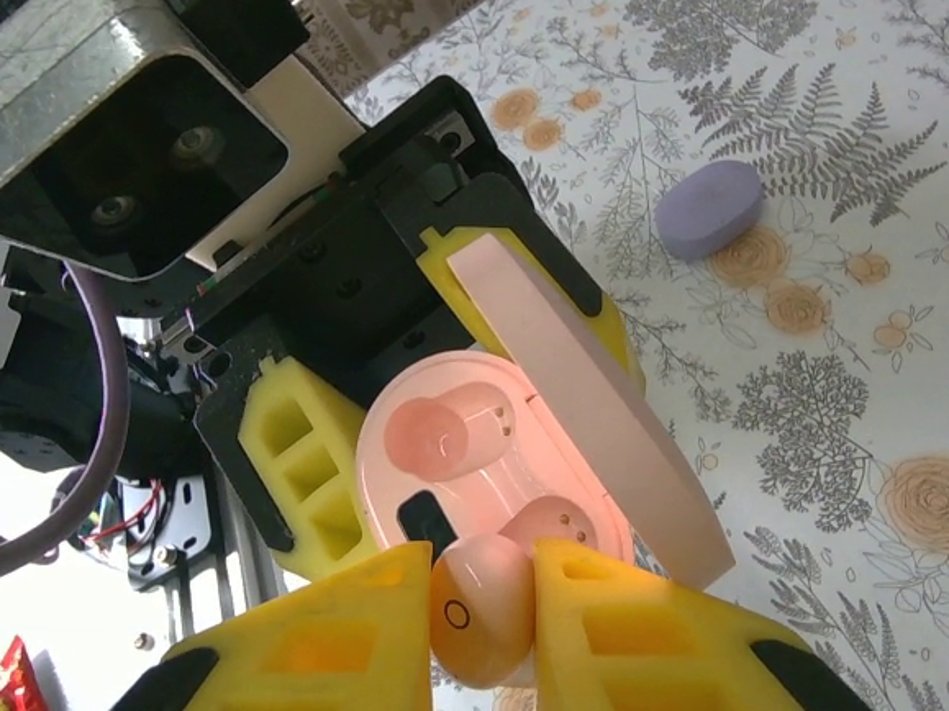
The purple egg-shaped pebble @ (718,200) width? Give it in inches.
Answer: 2.3 inches
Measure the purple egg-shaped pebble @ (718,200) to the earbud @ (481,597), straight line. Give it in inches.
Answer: 12.1 inches
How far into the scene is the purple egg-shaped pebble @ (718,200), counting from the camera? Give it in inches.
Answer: 13.4 inches
